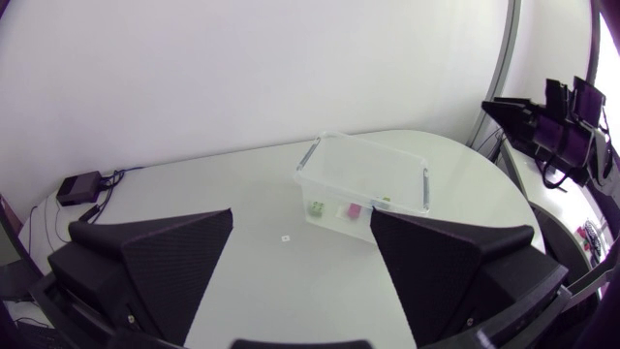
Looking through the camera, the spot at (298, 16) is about 0.551 metres away.
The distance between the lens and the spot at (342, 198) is 0.417 metres.
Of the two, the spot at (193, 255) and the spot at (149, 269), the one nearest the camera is the spot at (149, 269).
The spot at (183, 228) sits 0.063 metres from the camera.
